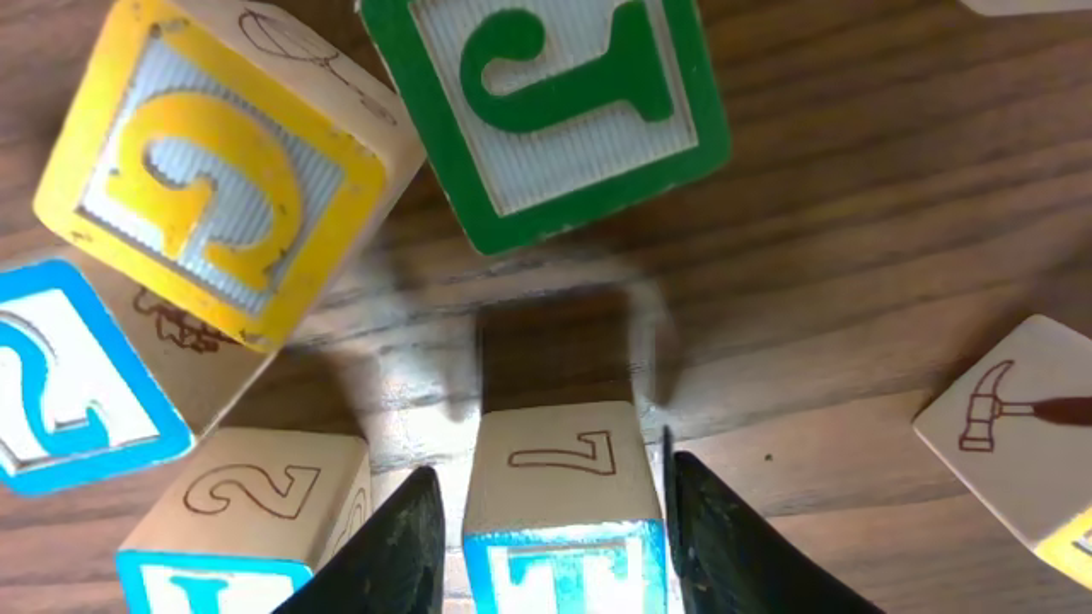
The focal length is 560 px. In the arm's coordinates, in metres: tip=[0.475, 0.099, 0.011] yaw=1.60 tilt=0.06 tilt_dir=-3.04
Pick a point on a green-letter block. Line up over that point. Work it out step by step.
Green-letter block: at (558, 87)
Where the gripper would land: (539, 507)
Offset right in the image ≈ 0.002 m
Offset up in the image ≈ 0.067 m
Image right, in the arm's axes = (cos(yaw), sin(yaw)) = (cos(1.60), sin(1.60)) = (-0.029, 1.000)
Image up, in the arm's axes = (-sin(yaw), cos(yaw)) = (-1.000, -0.029)
Move = offset right × image right + offset up × image up = 0.002 × (-0.029, 1.000) + 0.067 × (-1.000, -0.029) = (-0.067, 0.000) m
Goal = tip + move = (0.475, 0.099) + (-0.067, 0.000) = (0.408, 0.099) m
Distance to move = √((-0.067)² + 0.000²) = 0.067 m
Already lined up (within 0.02 m)? 0.067 ≥ 0.02, so no
